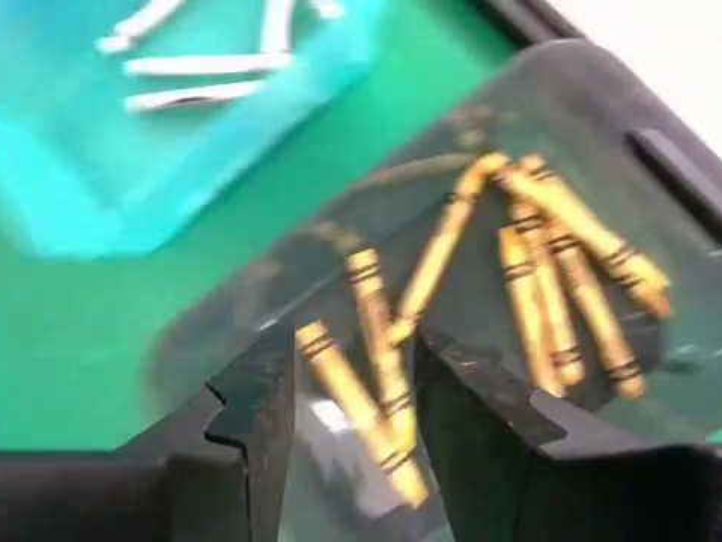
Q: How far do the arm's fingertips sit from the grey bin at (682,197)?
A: It measures 14.2 cm.
